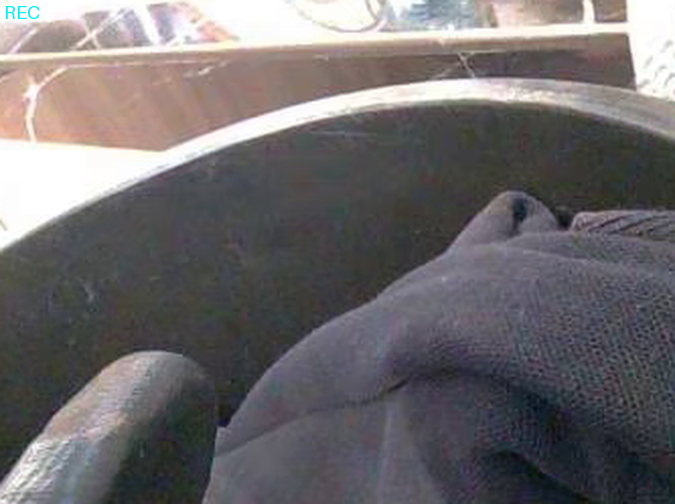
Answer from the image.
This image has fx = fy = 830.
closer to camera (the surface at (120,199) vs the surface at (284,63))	The surface at (120,199).
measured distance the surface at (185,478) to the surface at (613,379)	54mm.
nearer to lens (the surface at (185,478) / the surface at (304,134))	The surface at (185,478).
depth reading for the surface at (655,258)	119mm.
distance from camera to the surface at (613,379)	103mm.
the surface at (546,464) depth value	113mm.
